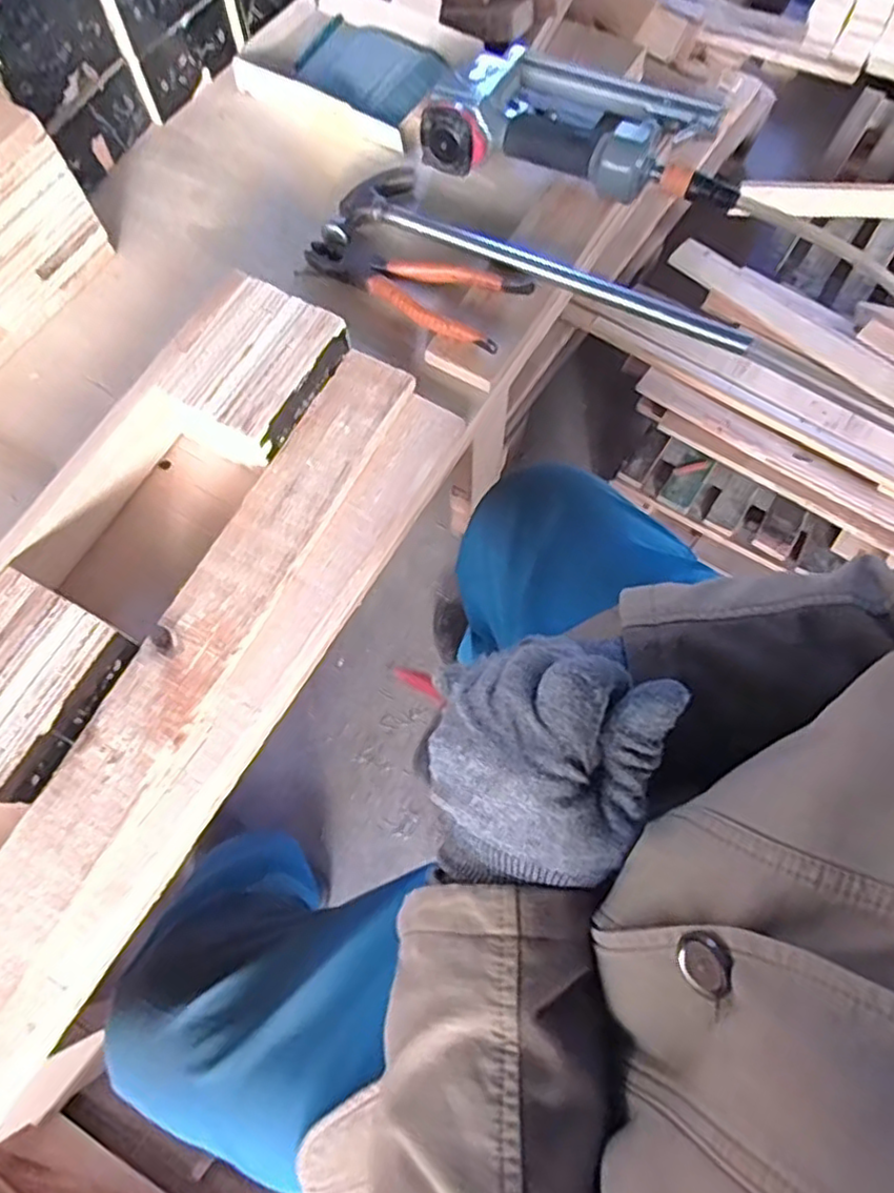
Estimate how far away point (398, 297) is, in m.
0.558
